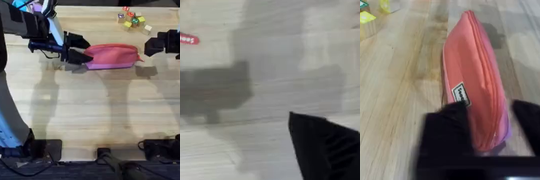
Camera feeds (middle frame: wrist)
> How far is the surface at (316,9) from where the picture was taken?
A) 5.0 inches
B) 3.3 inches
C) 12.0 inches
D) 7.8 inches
C)
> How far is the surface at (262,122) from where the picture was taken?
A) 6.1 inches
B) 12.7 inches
B)
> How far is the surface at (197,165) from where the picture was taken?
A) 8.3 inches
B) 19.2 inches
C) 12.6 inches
C)
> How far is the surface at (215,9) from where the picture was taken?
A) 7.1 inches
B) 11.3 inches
B)
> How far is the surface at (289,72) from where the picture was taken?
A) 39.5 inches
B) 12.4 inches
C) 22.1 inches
B)
